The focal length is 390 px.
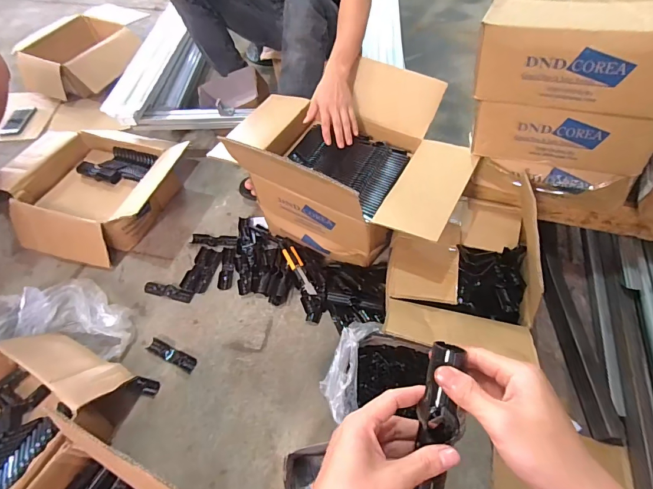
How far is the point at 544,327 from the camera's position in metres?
0.867

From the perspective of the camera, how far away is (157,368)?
893 millimetres

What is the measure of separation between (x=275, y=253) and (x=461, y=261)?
18.51 inches

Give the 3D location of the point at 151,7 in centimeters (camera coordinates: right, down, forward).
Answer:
(-92.5, -126.1, 212.0)

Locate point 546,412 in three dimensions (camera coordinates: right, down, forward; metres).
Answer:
(0.165, 0.126, 0.285)

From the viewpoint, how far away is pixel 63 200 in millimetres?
1136

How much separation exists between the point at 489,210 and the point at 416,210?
0.839ft

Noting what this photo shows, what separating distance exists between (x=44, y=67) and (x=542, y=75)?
5.463 ft

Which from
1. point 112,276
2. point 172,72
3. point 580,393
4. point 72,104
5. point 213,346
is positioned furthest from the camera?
point 72,104

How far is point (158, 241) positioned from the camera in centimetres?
111.7

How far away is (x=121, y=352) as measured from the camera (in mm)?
919

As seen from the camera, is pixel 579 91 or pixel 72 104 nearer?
pixel 579 91

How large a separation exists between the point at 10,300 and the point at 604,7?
1.372 m

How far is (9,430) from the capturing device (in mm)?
798

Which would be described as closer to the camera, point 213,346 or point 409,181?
point 409,181

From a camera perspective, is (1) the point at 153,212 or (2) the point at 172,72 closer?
(1) the point at 153,212

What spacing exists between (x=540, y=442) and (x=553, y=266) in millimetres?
719

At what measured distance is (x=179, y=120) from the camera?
1.268 meters

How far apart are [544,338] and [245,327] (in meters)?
0.688

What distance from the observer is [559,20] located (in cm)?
59.1

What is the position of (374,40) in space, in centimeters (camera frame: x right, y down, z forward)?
(16.3, -67.8, 128.9)

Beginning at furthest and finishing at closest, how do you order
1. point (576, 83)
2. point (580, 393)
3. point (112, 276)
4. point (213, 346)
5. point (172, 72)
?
point (172, 72) → point (112, 276) → point (213, 346) → point (580, 393) → point (576, 83)

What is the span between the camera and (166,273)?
1.048m
